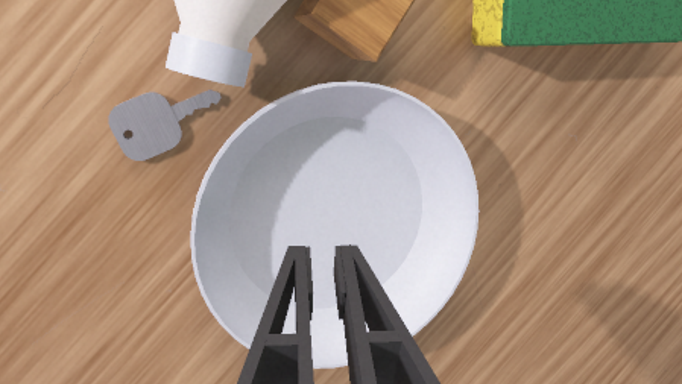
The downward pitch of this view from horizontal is 65 degrees.
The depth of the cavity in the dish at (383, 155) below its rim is 2.3 centimeters.
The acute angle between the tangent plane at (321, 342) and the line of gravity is 37 degrees.
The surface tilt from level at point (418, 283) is 44 degrees.
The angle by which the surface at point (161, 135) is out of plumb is 90 degrees.
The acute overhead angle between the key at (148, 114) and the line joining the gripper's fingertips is 22 degrees.
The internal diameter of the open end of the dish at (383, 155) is 13.2 centimeters.
